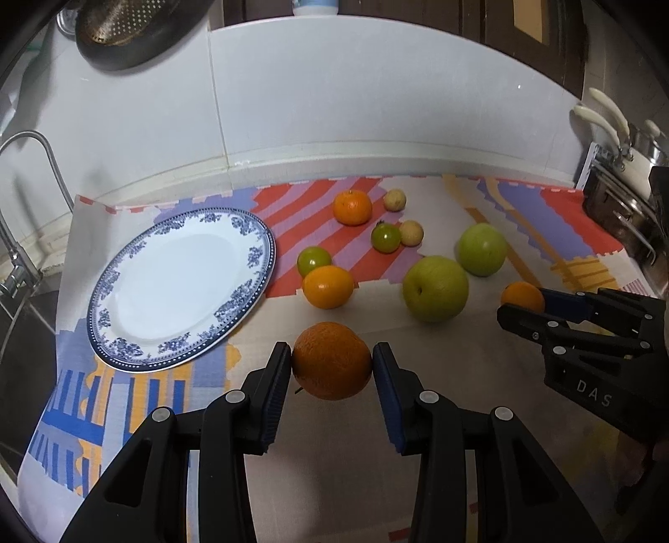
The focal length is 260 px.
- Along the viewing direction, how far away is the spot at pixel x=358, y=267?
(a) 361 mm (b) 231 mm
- (b) 231 mm
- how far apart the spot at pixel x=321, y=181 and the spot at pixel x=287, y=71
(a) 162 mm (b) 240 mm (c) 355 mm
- (a) 162 mm
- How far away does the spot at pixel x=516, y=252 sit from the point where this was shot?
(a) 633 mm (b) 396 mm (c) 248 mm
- (c) 248 mm
